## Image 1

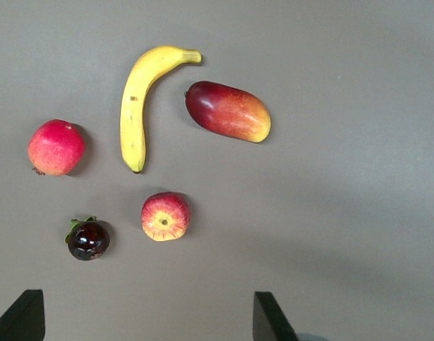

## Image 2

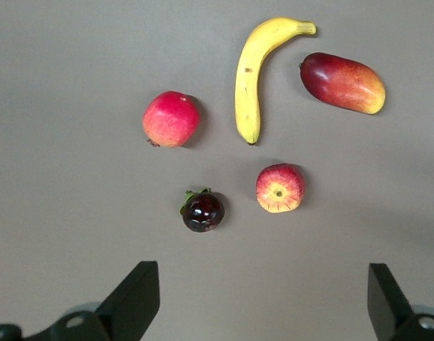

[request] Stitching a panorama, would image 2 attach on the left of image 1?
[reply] Yes.
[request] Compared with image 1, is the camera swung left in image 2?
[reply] Yes.
